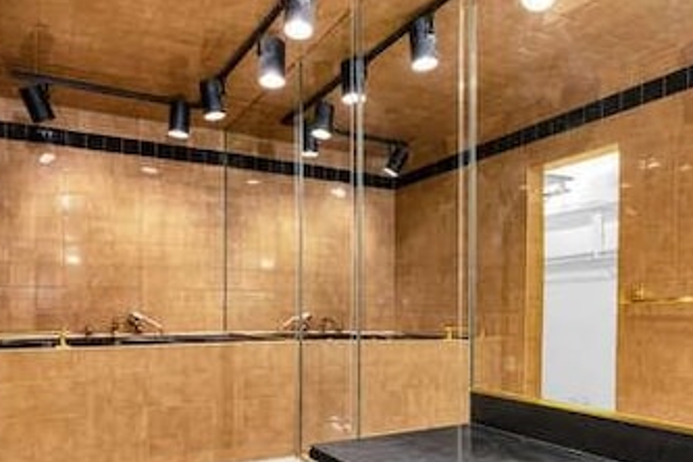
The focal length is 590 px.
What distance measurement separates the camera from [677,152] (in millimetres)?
1704

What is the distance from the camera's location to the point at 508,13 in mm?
2381

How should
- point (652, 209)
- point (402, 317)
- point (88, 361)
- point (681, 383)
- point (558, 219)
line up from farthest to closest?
point (402, 317) > point (88, 361) > point (558, 219) > point (652, 209) > point (681, 383)

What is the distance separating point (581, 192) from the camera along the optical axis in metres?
2.12

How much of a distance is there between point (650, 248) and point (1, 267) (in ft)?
10.5

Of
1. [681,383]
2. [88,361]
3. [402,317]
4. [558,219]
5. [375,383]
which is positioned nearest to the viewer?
[681,383]

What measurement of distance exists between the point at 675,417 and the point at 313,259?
2.91 meters

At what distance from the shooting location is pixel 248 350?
3.15 meters

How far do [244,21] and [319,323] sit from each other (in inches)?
74.0

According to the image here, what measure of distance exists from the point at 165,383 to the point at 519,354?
5.99 feet

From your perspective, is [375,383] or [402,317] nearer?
[375,383]

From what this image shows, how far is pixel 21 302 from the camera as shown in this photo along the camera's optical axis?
328 centimetres

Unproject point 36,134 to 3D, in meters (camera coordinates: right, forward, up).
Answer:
(-1.79, 3.45, 0.54)

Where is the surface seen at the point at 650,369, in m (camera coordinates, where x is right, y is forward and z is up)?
(0.81, 1.54, -0.38)

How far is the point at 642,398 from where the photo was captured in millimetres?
1433

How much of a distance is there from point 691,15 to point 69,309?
327 cm

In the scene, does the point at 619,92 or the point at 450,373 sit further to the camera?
the point at 450,373

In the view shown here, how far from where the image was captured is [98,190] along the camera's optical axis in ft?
11.7

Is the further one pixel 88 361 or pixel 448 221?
pixel 448 221

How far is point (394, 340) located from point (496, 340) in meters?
1.45

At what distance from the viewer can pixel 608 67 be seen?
2042mm

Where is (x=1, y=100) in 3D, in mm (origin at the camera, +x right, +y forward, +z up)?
(-1924, 3353, 701)

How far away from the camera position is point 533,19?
234 centimetres
